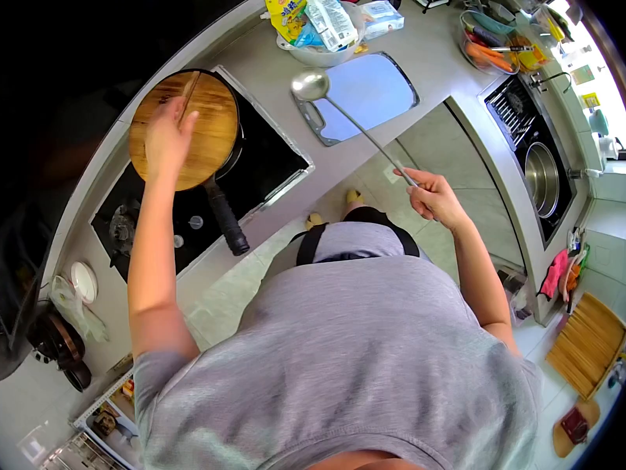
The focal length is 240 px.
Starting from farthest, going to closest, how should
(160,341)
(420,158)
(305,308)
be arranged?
(420,158) → (160,341) → (305,308)

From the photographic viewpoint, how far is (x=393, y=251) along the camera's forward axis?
0.358m

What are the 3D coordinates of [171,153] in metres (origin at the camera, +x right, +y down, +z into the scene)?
(-0.209, -0.123, 0.298)

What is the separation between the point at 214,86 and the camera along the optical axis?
1.507 ft

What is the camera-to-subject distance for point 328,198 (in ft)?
4.714

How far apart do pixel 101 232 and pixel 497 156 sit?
1.449 m

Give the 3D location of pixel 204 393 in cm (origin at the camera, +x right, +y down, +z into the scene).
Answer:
(-9.5, 14.6, 16.8)

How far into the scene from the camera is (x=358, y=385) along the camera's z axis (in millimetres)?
161

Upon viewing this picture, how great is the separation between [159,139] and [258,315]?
291mm

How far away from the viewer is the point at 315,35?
1.597 feet

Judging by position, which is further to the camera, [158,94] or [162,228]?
[158,94]

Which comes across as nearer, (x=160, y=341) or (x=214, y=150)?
(x=160, y=341)

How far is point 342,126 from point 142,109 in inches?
21.40

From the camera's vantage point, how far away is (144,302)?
280 mm

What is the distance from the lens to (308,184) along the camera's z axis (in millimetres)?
623

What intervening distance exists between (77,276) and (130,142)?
751mm

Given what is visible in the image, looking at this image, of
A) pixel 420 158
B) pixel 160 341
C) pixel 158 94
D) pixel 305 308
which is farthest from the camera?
pixel 420 158

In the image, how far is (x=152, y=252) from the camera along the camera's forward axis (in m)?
0.296

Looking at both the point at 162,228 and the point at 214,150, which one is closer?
the point at 162,228

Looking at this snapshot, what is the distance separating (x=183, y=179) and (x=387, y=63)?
0.664m

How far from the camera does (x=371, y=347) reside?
0.188 m

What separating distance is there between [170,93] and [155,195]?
1.113 feet

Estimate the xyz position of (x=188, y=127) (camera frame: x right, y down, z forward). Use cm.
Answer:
(-19.7, -17.6, 32.1)
